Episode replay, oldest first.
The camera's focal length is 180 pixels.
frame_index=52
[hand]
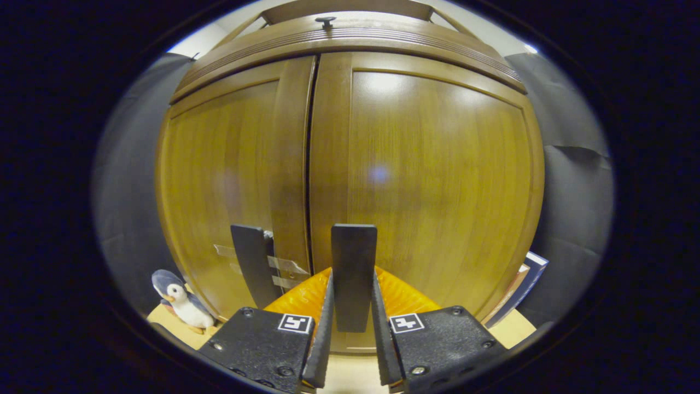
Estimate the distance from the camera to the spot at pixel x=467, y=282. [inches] 5.9 inches.
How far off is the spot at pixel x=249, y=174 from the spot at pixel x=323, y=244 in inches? 3.9 inches.
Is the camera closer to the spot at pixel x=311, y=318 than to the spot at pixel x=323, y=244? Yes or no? Yes.
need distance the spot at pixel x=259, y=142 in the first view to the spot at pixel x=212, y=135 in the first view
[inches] 2.8 inches.
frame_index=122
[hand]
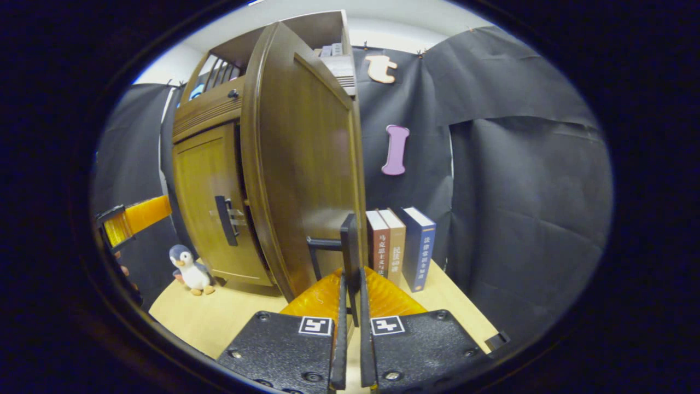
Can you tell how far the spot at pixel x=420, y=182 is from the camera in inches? 40.6 inches.
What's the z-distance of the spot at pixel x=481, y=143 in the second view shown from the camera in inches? 22.1 inches.
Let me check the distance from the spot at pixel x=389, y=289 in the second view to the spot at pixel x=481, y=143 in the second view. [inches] 31.1 inches.
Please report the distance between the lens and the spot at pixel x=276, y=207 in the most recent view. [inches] 4.4 inches.
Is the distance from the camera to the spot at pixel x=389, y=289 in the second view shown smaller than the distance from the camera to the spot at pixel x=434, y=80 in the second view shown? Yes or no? Yes.
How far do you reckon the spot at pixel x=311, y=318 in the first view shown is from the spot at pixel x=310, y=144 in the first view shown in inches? 5.3 inches.
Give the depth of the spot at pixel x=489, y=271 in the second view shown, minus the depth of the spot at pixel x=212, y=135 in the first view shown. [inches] 16.8 inches.
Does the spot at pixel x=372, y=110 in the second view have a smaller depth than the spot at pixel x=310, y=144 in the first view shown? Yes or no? No.
